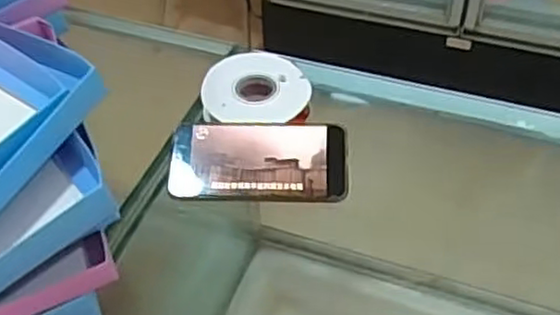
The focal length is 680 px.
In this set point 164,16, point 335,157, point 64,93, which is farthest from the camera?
point 164,16

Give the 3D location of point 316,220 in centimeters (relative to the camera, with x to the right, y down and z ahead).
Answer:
(9.7, 16.8, 181.2)

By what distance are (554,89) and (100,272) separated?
1.685 meters

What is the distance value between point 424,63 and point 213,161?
1.453 m

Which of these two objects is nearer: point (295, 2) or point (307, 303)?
point (307, 303)

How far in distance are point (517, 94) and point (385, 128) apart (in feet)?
1.435

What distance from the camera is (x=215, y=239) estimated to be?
877 mm

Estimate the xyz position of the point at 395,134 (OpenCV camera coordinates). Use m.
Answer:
(0.296, -0.059, 1.731)

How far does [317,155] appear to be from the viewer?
0.616 meters

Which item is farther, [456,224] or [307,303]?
[456,224]

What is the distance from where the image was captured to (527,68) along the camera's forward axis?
6.121ft

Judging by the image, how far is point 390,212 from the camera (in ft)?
5.819

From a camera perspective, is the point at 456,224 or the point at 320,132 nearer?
the point at 320,132

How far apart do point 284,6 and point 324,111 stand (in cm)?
38.9

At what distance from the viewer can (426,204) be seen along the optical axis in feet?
5.706

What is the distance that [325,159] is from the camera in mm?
613

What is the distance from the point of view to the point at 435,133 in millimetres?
1703

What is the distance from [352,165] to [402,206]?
167mm

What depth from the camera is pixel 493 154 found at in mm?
1655

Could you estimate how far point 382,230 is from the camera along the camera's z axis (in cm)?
177.9

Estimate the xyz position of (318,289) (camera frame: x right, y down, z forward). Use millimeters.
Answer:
(50, 171, 876)

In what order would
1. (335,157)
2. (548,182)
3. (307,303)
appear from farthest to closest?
1. (548,182)
2. (307,303)
3. (335,157)

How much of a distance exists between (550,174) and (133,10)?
1718 millimetres
